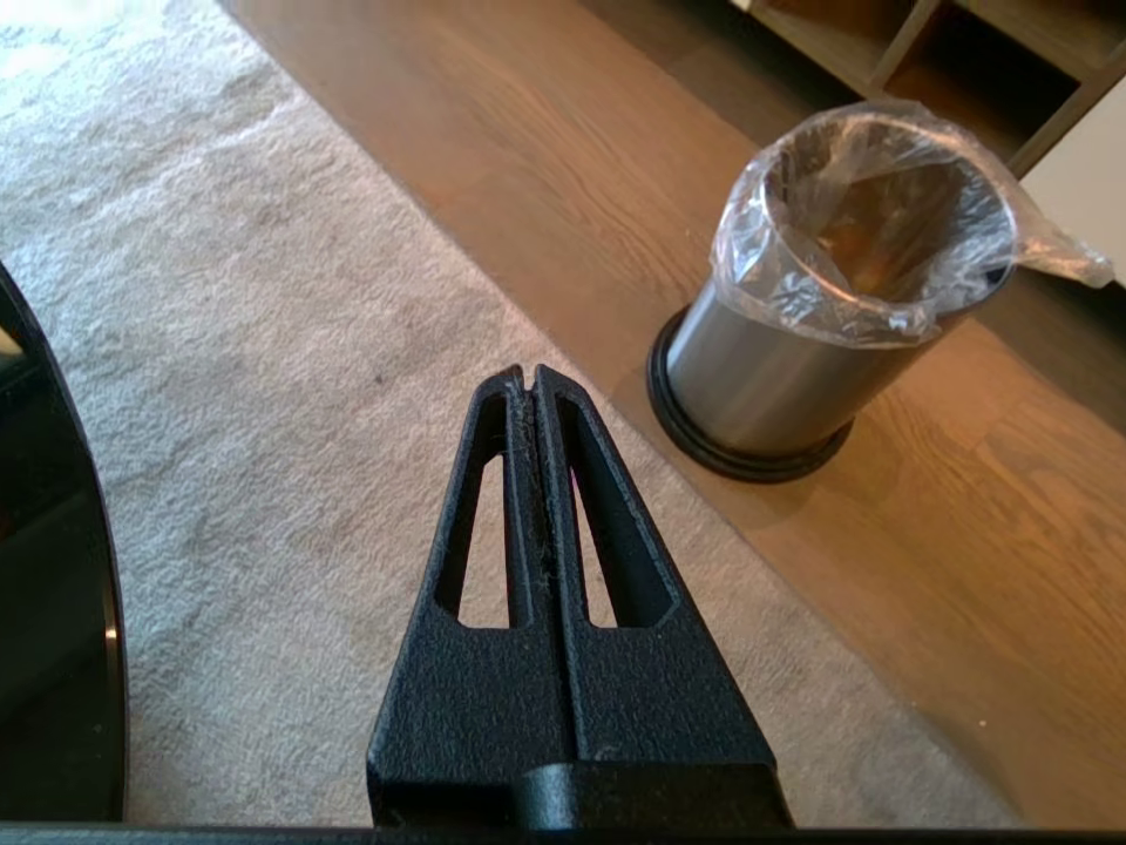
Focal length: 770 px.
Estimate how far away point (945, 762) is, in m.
0.716
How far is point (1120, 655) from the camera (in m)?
0.764
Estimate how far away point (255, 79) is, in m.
1.055
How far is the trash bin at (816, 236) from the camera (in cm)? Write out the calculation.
Physical span ≈ 21.6 cm
Endpoints: (762, 151), (903, 371)
Span in the image = √((903 − 762)² + (371 − 151)²) = 261 px
Depth = focal length × physical span ÷ span in the image = 770 × 21.6 ÷ 261 = 63.7 cm
